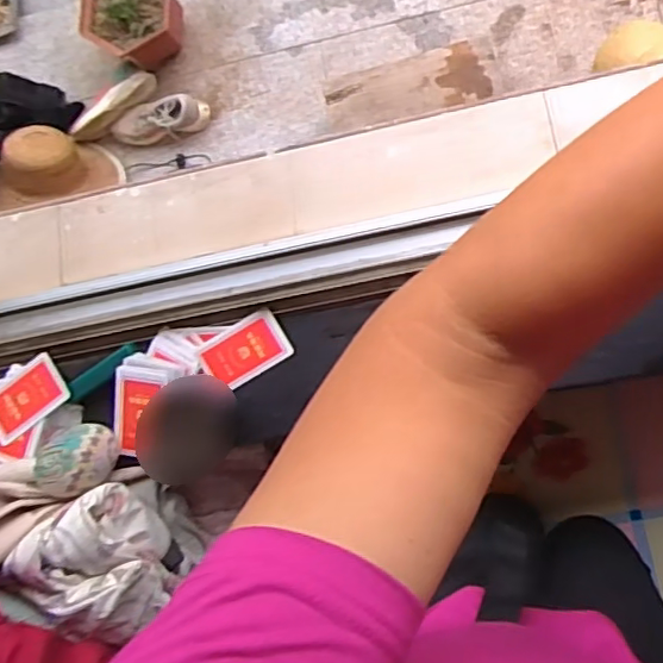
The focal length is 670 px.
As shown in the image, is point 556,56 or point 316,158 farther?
point 556,56

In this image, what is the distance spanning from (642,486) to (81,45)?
143.1 centimetres

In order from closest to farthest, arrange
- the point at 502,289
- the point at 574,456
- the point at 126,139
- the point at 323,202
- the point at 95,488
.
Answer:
1. the point at 502,289
2. the point at 95,488
3. the point at 323,202
4. the point at 574,456
5. the point at 126,139

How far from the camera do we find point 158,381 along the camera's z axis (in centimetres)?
68.4

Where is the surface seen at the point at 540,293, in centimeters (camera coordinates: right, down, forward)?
(7.8, -1.4, 24.0)

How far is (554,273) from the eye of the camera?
0.24 metres

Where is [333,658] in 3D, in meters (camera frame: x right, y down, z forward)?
(0.002, 0.094, 0.203)

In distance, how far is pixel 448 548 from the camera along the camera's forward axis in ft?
0.78

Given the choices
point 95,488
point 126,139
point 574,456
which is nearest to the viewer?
point 95,488

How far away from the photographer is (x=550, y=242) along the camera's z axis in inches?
9.39

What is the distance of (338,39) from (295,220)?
101.1 centimetres

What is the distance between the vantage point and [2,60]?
55.37 inches

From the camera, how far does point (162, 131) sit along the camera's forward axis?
1478 millimetres

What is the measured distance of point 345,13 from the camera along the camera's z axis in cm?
154.3

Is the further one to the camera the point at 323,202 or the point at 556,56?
the point at 556,56

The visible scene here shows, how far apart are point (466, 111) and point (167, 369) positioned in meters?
0.42

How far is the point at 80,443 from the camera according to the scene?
61.5cm

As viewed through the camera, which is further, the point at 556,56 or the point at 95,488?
the point at 556,56

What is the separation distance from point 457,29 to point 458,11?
0.140ft

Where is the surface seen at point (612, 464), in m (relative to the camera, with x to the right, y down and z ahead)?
(0.379, 0.178, 0.884)

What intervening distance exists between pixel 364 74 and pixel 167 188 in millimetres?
842

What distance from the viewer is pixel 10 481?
598 millimetres

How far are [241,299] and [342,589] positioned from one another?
0.51 meters
